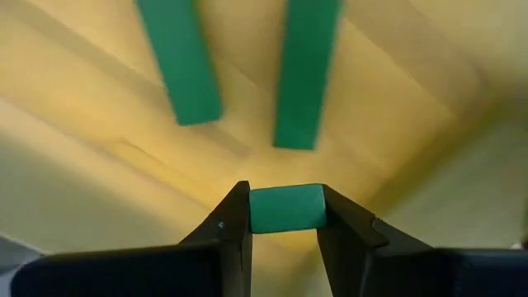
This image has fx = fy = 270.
[request] Checking: how far is the surface at column 191, row 112 from my camera right now?
[reply] about 14.6 centimeters
[request] So is the green block located at column 284, row 209 further from the camera than 5.5 centimeters, would you say?
[reply] yes
[request] Depth to the surface at column 438, row 28, please.
[reply] about 13.1 centimeters
[request] how far is the surface at column 191, row 112 from the surface at column 352, row 141 in real life
[reply] about 9.5 centimeters
[request] From this vantage point, how far off is the surface at column 483, row 28?
[reply] about 12.9 centimeters
[request] What depth would a depth sensor at the camera report for the surface at column 352, row 141?
[reply] about 16.2 centimeters
